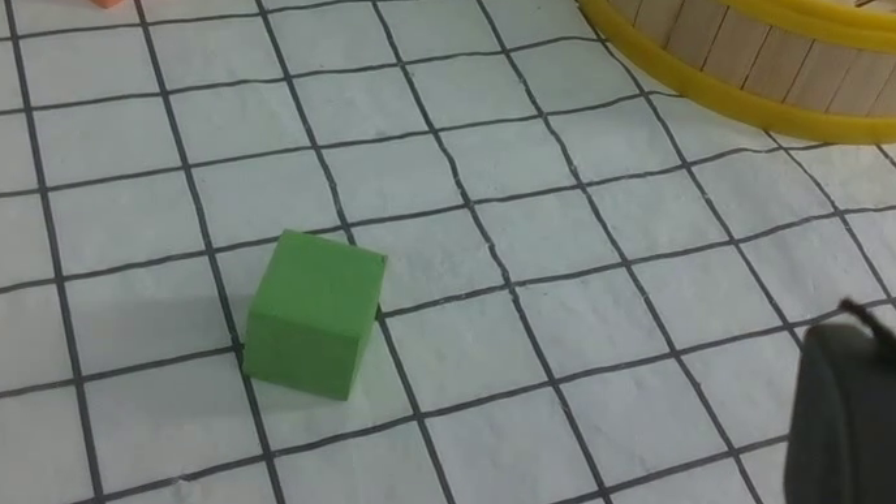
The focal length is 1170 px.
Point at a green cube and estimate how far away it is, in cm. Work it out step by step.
Pixel: (319, 285)
Edges: (293, 387), (331, 240)
Span in pixels = sqrt((331 - 293)**2 + (387 - 240)**2) = 152 px
True span ~ 4.7 cm
Depth = focal length * true span / span in pixels = 1170 * 4.7 / 152 = 36.2 cm
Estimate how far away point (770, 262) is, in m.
0.459
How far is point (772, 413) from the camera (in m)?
0.405
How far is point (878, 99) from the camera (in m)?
0.485
